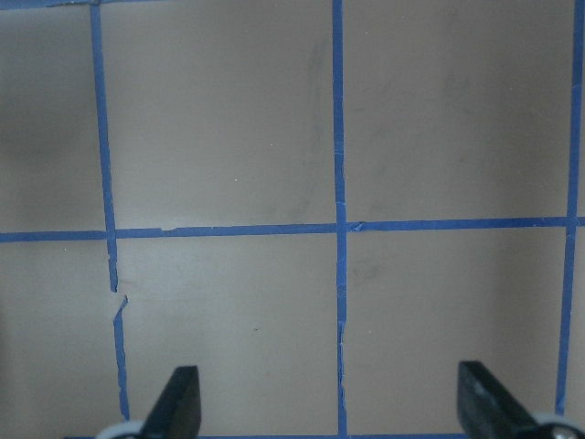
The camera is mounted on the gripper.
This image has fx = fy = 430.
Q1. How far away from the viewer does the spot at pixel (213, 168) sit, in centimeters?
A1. 44.5 cm

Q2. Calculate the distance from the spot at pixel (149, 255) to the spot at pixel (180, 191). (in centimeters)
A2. 7.8 cm

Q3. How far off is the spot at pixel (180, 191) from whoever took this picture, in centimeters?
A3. 44.9 cm

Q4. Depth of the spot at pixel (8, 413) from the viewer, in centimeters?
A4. 48.9 cm

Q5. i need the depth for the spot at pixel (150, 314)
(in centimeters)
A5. 46.8 cm

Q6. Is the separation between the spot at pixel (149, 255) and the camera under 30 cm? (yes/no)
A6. no

